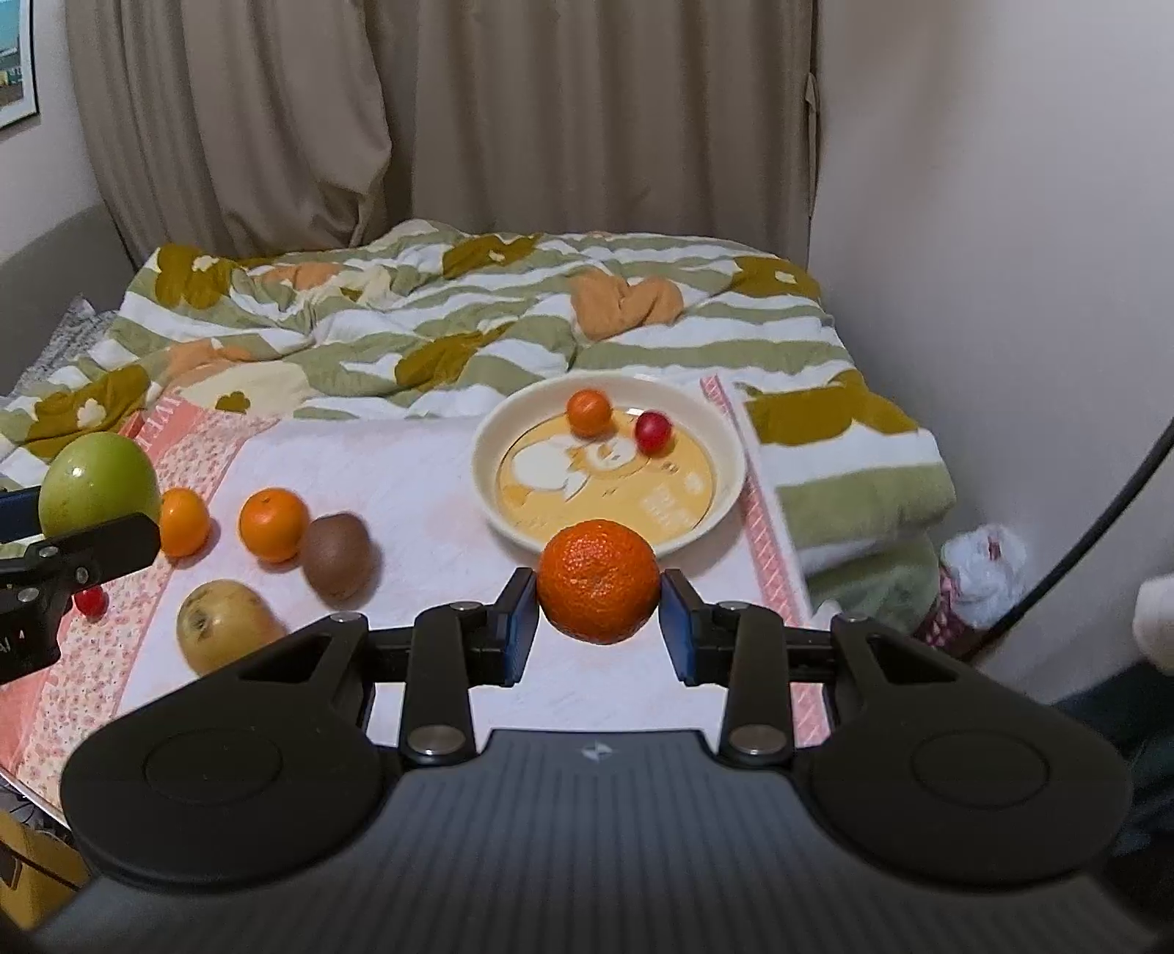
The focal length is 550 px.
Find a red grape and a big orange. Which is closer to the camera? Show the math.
Red grape: at (651, 431), depth ≈ 41.9 cm
Big orange: at (599, 580), depth ≈ 13.2 cm
Depths: 13.2 < 41.9
Closer: big orange
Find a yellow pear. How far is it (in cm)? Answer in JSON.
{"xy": [224, 624], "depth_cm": 25.1}
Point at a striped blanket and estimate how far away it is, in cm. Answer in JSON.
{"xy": [478, 323], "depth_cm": 96.4}
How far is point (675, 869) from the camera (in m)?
0.038
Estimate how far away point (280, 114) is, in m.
1.066
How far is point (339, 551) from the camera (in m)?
0.321
